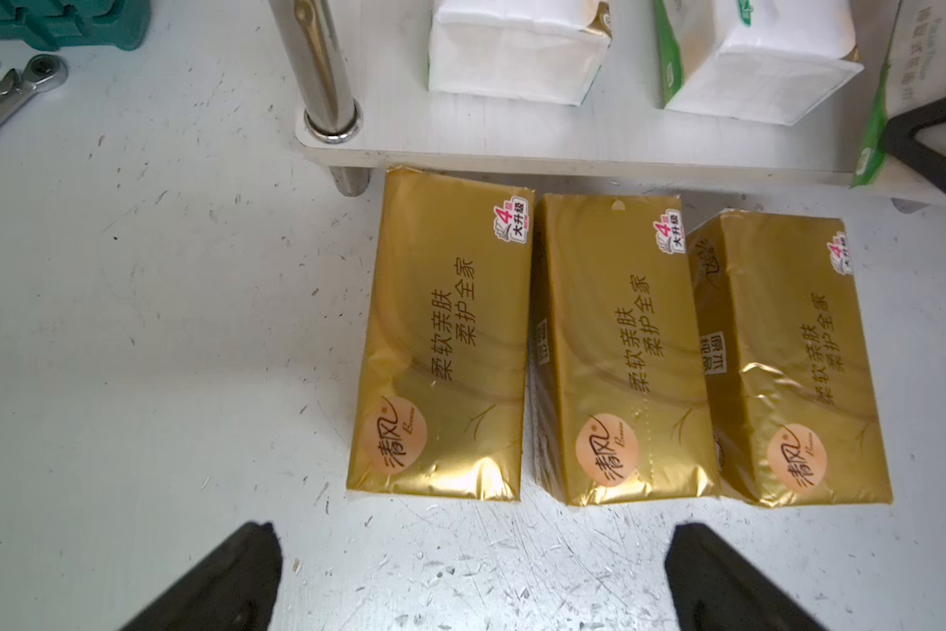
In this picture, how far from the camera is the white tissue pack at 520,20?
(1) 72 cm (2) 37 cm (3) 19 cm
3
The white tissue pack at 520,20, left or right of the fingertips, and how much?
(1) 2 cm left (2) 2 cm right
2
